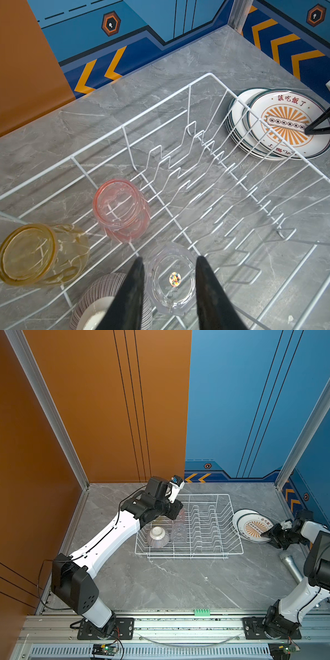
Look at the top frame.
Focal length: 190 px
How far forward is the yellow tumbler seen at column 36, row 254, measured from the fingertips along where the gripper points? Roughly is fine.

9 centimeters

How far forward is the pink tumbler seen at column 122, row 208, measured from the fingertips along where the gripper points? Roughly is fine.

13 centimeters

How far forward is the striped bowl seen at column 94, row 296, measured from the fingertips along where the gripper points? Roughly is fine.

8 centimeters

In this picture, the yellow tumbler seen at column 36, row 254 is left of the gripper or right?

Left

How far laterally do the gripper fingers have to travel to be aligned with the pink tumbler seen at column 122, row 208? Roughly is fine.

Left by 6 centimeters

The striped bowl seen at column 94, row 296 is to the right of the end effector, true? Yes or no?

No

